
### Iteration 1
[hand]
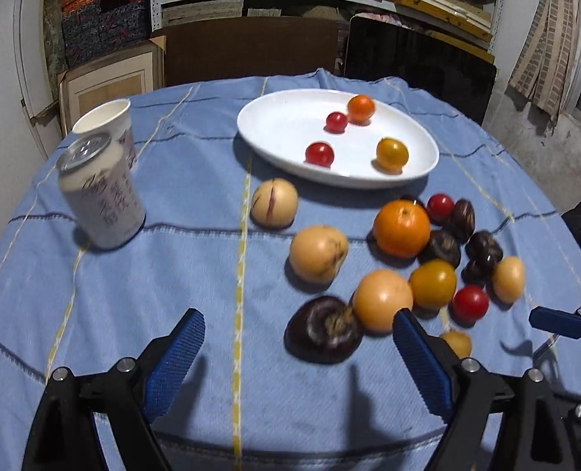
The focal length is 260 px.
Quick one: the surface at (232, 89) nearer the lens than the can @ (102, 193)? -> No.
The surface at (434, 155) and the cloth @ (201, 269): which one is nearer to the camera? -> The cloth @ (201, 269).
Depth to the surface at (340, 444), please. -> 11.4 cm.

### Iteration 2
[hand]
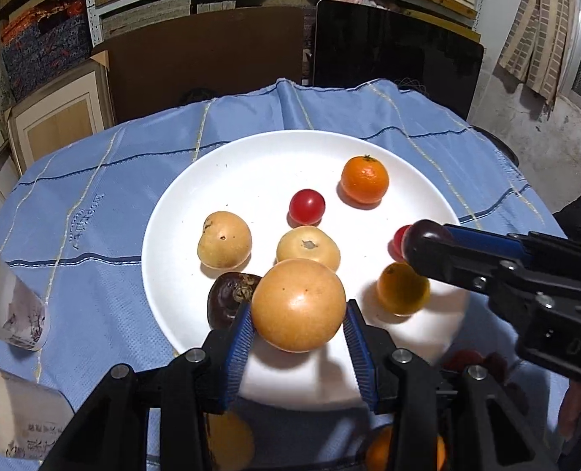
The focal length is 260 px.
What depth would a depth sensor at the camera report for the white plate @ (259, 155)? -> 25.7 cm.
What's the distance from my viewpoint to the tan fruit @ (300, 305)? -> 9.9 cm.

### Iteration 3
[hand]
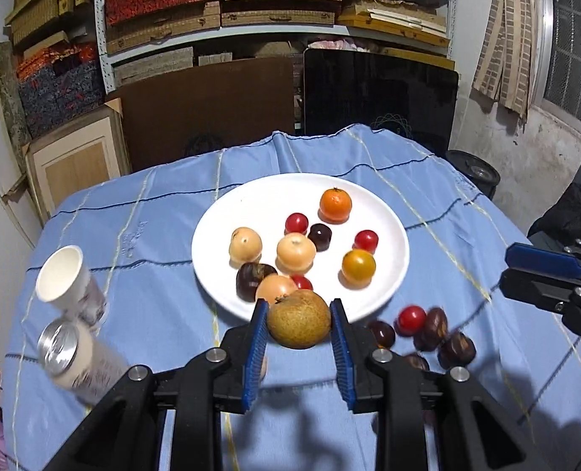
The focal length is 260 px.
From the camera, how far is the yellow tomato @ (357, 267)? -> 25.9 cm.
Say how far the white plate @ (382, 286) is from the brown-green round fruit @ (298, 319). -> 18.9 cm.
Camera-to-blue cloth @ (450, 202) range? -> 38.3 cm.
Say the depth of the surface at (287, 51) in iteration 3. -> 105.2 cm.
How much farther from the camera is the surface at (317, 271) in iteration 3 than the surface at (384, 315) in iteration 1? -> 14.4 cm.

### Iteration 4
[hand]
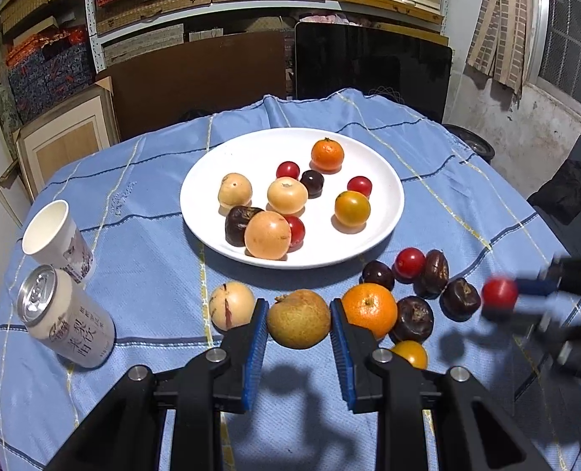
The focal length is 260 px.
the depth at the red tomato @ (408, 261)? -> 22.3 cm.
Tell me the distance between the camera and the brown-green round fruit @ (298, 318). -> 10.2 cm.
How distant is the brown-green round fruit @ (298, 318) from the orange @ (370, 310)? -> 9.3 cm.

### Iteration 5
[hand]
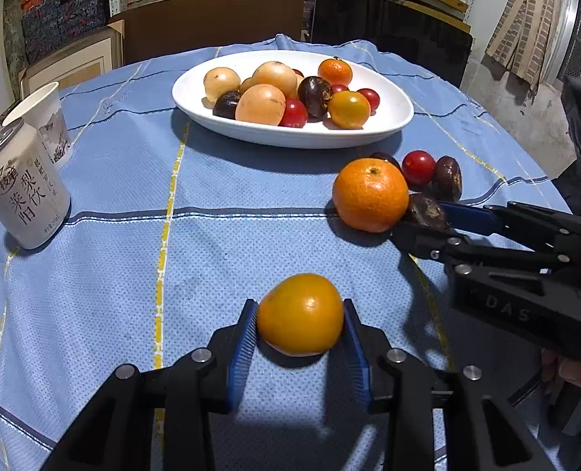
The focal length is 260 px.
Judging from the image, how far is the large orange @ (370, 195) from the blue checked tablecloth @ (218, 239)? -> 9.2 cm.
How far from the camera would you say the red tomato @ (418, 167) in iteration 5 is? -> 18.5 cm.
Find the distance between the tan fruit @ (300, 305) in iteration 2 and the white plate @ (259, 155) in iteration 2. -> 19.6 cm.
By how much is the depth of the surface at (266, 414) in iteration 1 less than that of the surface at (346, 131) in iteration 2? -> 20.9 cm.
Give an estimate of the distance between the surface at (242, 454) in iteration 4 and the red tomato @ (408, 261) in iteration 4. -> 21.7 cm.
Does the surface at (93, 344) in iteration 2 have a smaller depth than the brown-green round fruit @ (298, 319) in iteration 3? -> No.
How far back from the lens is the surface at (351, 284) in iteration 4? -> 23.5 cm.
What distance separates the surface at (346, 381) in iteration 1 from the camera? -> 14.1 cm.
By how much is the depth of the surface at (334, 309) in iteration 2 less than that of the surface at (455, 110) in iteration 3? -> 115.6 cm.
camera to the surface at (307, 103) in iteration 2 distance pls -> 36.9 cm.
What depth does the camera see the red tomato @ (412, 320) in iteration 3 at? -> 22.5 cm.
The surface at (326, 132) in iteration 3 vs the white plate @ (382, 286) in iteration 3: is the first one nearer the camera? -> No.
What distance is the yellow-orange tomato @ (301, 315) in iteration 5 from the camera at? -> 9.5 cm.
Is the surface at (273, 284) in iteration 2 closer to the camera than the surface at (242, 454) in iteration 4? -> Yes.
